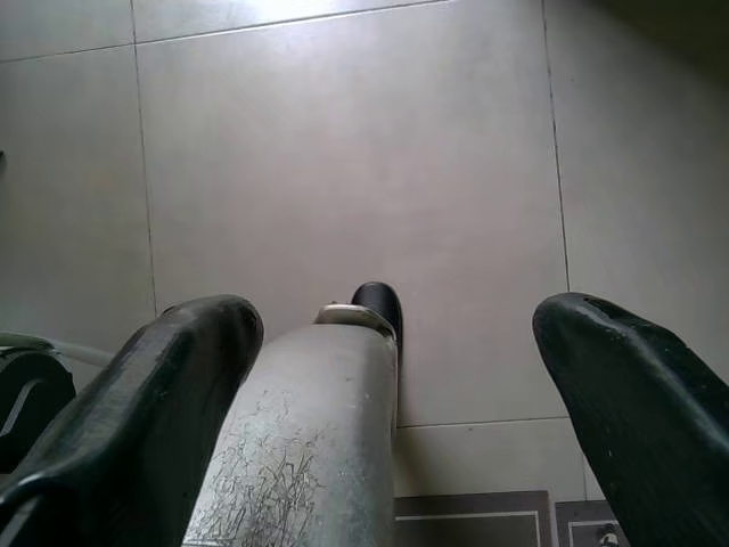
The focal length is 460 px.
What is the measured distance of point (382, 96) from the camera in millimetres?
623

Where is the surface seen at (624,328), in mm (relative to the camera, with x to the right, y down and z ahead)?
(43, 10, 75)

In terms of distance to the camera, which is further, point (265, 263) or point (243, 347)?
point (265, 263)

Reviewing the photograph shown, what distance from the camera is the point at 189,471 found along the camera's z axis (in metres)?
0.073

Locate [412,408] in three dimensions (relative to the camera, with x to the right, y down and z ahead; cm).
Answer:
(7.0, 19.3, 62.7)

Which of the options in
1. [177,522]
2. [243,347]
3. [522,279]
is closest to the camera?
[177,522]

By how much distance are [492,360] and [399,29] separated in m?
0.460

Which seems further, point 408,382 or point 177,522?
point 408,382

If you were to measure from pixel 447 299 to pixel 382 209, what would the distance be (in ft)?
0.489

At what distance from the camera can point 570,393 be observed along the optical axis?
0.297 feet

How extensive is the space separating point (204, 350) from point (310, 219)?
0.569 m

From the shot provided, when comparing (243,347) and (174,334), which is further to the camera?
(243,347)

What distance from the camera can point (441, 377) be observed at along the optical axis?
0.621 meters

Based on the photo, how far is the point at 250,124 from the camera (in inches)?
25.50

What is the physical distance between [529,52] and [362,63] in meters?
0.219

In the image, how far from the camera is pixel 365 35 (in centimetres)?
62.5

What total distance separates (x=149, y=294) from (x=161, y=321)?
0.660 m

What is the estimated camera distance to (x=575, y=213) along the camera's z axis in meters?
0.599

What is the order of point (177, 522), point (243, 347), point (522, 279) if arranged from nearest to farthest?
point (177, 522) → point (243, 347) → point (522, 279)

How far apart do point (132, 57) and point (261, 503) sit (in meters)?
0.737

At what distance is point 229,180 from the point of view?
2.140ft

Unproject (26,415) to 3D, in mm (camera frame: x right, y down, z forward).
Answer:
(-226, 101, 312)

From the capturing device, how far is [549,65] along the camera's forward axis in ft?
1.967
